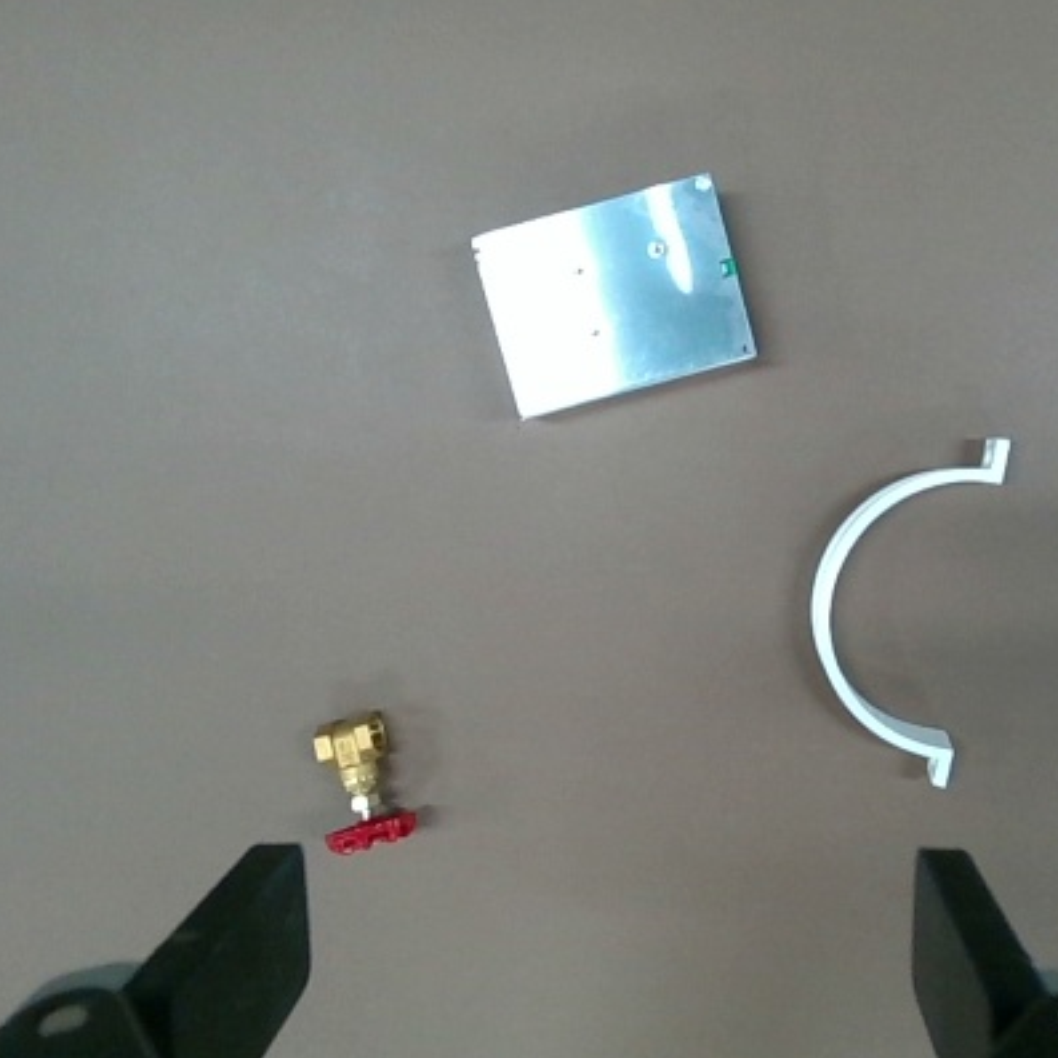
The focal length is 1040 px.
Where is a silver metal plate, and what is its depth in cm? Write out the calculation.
Location: (616, 297)
Endpoints: (497, 329), (734, 264)
Apparent span = sqrt((734 - 497)^2 + (329 - 264)^2) = 246 px
Actual span: about 12.9 cm
Distance from the camera = focal length * actual span / apparent span = 1040 * 12.9 / 246 = 54.5 cm
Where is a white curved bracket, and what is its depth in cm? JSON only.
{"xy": [923, 742], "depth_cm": 58.3}
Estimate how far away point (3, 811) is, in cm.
61.9
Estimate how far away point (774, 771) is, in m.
0.611
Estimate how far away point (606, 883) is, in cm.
62.0
